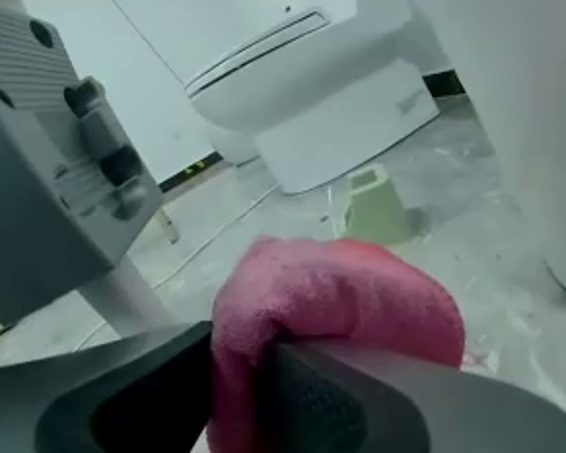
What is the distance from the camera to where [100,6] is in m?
1.749

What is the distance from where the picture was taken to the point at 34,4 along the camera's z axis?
5.067 feet

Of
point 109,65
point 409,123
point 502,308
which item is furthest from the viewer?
point 109,65

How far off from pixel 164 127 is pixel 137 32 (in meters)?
0.861

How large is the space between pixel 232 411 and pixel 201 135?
2.487 m

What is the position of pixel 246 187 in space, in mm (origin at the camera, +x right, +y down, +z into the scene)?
(-158, -167, 1255)

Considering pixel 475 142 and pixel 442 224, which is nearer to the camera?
pixel 442 224

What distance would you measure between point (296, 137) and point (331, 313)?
30.12 inches

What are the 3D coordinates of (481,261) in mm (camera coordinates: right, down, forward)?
(264, 51, 366)

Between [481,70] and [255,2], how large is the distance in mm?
2006

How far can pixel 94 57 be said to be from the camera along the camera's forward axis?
1.871 m

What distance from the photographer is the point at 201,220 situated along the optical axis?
113.0cm

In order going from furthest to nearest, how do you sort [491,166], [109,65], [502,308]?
[109,65] → [491,166] → [502,308]

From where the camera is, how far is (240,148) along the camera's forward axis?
171.2cm

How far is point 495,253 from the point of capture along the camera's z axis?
0.362 meters

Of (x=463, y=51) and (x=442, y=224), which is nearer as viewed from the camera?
(x=463, y=51)

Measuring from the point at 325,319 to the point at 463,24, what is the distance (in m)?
0.212

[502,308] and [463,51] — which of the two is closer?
[463,51]

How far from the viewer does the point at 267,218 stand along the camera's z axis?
0.841 meters

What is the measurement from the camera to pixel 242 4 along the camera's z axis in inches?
70.10

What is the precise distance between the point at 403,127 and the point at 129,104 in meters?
2.167

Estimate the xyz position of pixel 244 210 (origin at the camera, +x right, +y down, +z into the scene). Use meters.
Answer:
(-0.131, -0.052, 0.988)

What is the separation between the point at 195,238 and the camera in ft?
3.227
